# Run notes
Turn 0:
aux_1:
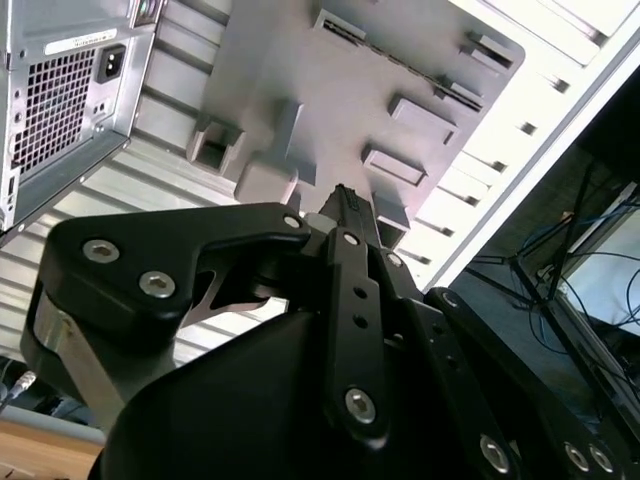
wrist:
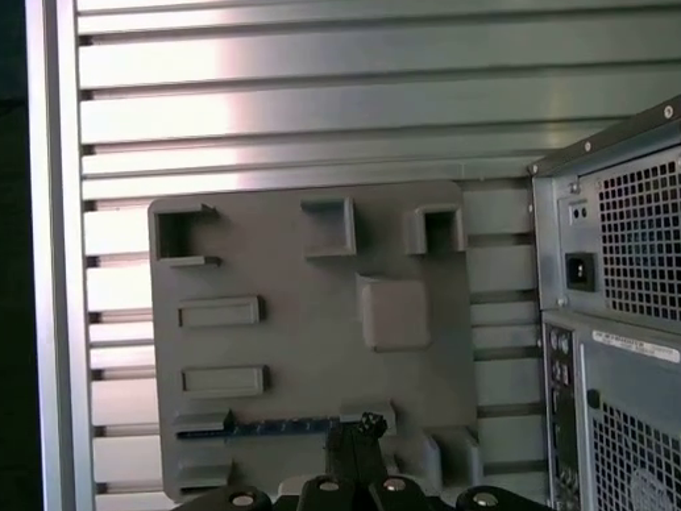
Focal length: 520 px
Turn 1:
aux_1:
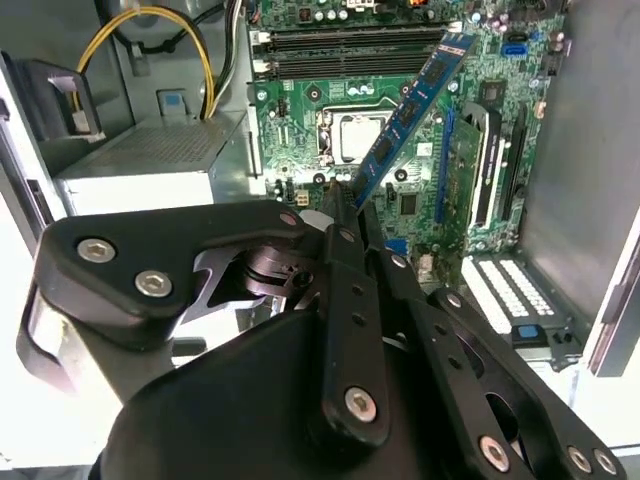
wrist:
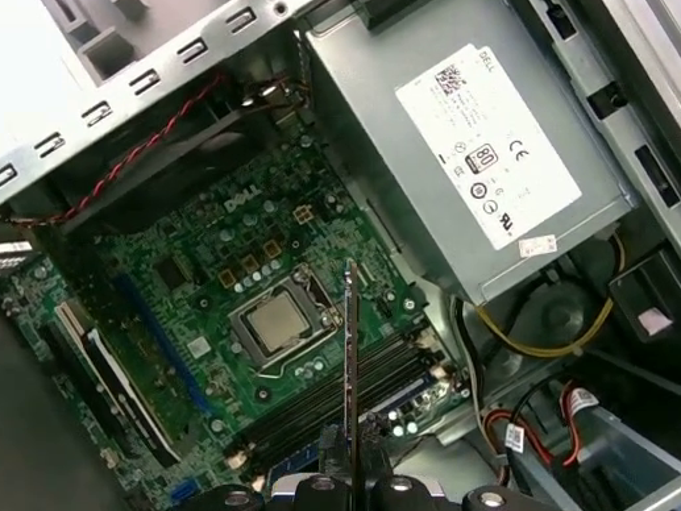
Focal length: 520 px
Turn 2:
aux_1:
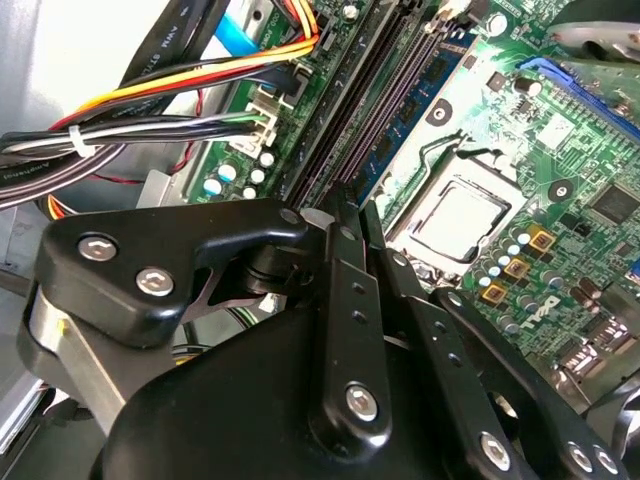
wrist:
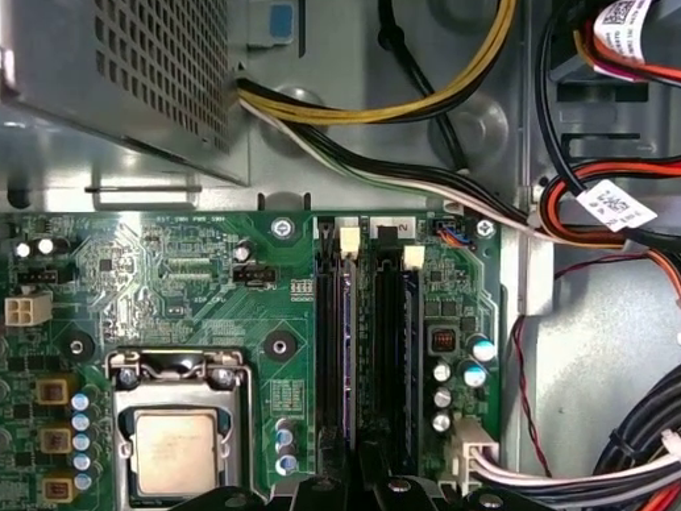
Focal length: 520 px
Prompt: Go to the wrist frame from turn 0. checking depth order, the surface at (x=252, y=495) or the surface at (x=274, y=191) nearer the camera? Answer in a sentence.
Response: Of the surface at (x=274, y=191) and the surface at (x=252, y=495), the one nearer the lens is the surface at (x=252, y=495).

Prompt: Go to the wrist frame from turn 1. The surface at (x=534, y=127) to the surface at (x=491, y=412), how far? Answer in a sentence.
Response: Taking depth into account, the surface at (x=534, y=127) and the surface at (x=491, y=412) are 202mm apart.

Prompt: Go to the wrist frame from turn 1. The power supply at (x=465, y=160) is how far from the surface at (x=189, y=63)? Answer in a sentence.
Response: The distance of the surface at (x=189, y=63) from the power supply at (x=465, y=160) is about 116mm.

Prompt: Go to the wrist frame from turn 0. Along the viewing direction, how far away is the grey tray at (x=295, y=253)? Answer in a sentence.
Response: Measured from the camera, the grey tray at (x=295, y=253) is 359mm away.

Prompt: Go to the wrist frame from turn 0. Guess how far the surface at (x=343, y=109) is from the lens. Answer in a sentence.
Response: The distance from the camera to the surface at (x=343, y=109) comes out to 368mm.

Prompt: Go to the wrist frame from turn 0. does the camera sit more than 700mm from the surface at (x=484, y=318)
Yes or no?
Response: No

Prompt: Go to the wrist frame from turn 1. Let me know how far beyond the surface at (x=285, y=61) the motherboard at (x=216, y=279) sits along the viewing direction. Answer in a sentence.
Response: The depth of the motherboard at (x=216, y=279) exceeds that of the surface at (x=285, y=61) by 107mm.

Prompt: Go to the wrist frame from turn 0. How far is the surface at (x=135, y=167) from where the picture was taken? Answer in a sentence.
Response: By my estimate, the surface at (x=135, y=167) is 364mm from the camera.

